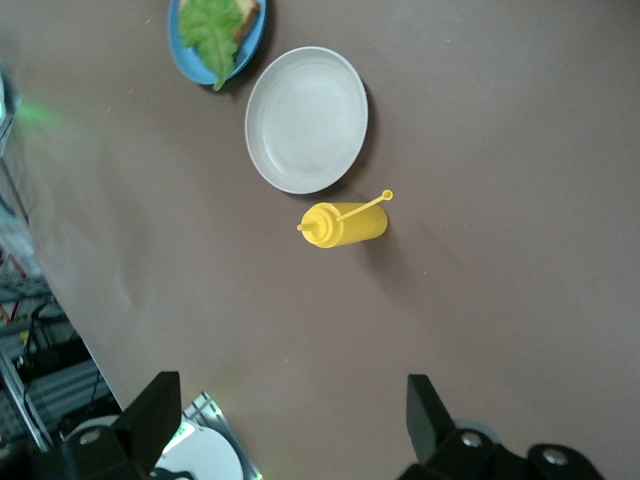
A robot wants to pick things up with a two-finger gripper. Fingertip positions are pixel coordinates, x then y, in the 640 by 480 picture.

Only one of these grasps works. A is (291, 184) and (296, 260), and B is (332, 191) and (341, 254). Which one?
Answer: B

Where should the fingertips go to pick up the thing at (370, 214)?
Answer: [[329, 184], [330, 263]]

